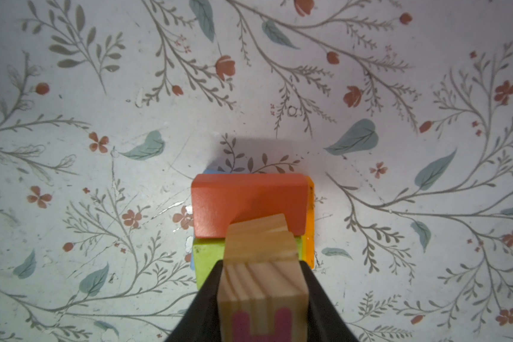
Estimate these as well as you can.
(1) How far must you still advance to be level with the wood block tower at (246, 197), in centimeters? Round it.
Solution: 2
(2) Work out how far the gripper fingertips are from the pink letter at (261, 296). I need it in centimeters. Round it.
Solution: 3
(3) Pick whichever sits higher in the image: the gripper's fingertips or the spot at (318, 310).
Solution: the gripper's fingertips
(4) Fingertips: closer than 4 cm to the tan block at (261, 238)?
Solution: yes
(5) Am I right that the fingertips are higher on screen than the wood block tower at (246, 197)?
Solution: no
